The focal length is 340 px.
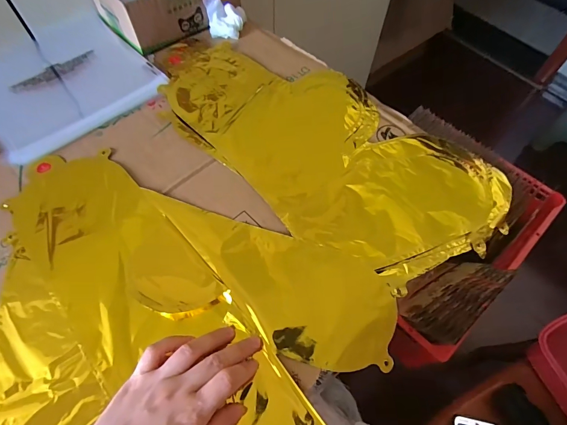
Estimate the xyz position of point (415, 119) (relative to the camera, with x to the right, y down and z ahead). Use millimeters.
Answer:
(305, -215, 791)

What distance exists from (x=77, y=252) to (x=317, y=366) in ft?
0.838

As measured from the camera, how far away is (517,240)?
64.3 centimetres

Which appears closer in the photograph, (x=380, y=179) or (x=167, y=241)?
(x=167, y=241)

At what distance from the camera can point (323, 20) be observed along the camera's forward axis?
1.090 meters

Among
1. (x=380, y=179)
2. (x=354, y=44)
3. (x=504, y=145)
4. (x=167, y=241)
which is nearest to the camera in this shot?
(x=167, y=241)

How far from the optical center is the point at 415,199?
1.234 ft

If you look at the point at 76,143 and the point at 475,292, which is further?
the point at 475,292

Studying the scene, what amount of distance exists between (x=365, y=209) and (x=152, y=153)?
0.256 meters

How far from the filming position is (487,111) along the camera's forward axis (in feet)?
6.147

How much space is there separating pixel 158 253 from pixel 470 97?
2046 millimetres

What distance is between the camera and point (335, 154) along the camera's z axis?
0.404 meters

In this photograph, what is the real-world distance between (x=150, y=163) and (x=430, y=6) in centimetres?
141.4

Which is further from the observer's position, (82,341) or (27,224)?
(27,224)

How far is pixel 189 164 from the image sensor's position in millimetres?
392

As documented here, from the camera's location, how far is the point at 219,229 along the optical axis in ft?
1.148

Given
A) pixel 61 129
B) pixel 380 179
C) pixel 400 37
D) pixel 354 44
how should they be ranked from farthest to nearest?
pixel 400 37, pixel 354 44, pixel 61 129, pixel 380 179

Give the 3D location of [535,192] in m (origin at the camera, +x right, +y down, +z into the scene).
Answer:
(0.520, -0.041, 0.701)

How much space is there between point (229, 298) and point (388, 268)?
15.9cm

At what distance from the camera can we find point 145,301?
1.022 ft

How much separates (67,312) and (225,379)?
6.54 inches

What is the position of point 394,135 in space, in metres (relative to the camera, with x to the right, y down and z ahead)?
(0.140, -0.097, 0.428)

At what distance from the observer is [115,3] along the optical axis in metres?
0.462
